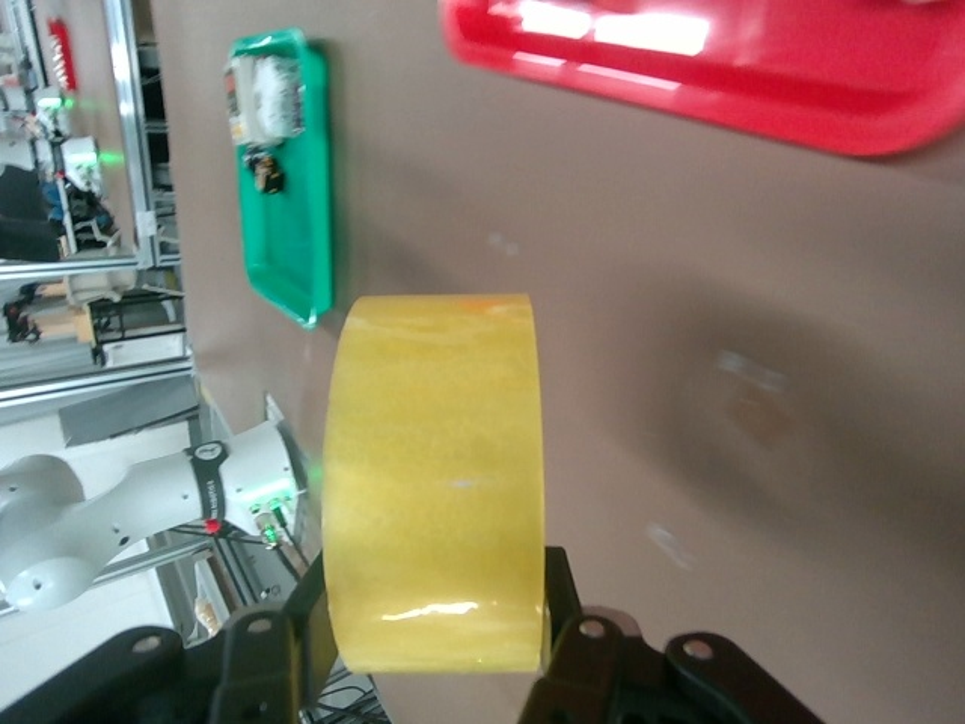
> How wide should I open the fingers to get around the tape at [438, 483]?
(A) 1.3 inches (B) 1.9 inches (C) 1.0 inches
B
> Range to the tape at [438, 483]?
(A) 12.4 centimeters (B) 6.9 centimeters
A
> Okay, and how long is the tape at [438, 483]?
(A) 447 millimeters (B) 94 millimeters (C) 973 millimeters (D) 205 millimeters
B
